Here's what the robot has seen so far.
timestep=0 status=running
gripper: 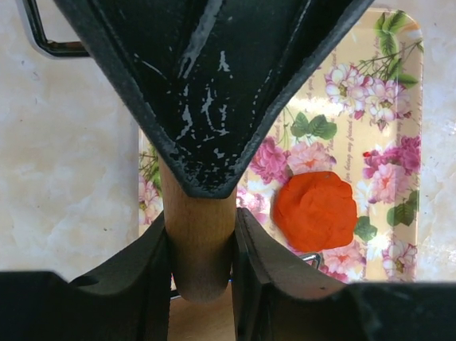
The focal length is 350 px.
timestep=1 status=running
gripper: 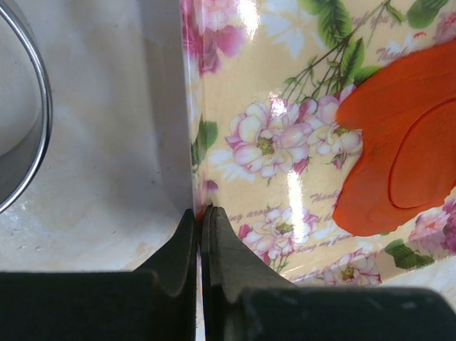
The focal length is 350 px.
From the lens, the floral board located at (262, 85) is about 13.0 centimeters away.
